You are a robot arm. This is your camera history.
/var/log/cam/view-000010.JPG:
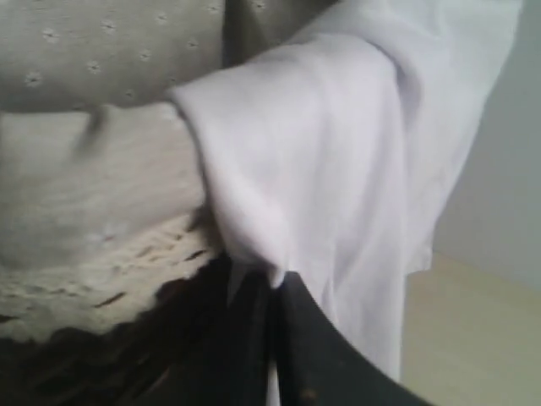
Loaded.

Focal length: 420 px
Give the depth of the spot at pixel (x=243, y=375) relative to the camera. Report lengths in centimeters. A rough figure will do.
7 centimeters from the camera.
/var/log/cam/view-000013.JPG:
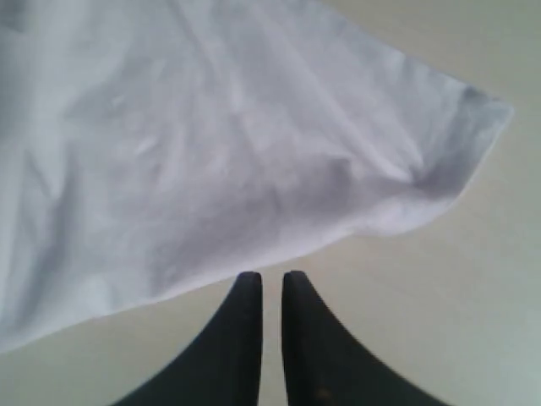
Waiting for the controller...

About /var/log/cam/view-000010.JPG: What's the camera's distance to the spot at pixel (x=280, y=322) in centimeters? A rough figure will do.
Approximately 10 centimeters.
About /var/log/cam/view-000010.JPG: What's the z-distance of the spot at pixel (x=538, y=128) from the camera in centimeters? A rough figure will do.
It's 47 centimeters away.
